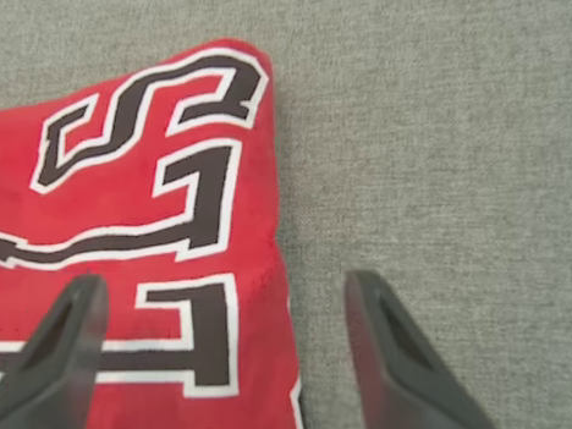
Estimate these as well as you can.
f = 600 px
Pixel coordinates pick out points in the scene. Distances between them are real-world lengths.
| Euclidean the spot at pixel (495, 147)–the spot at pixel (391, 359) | 9.6 cm |
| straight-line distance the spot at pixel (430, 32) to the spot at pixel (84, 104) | 10.2 cm |
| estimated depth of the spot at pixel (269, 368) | 12.6 cm |
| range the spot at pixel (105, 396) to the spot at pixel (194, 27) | 13.1 cm |
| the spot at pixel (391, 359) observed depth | 8.7 cm |
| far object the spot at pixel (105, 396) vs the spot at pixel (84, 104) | the spot at pixel (84, 104) |
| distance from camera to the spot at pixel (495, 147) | 16.6 cm |
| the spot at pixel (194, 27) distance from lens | 20.1 cm |
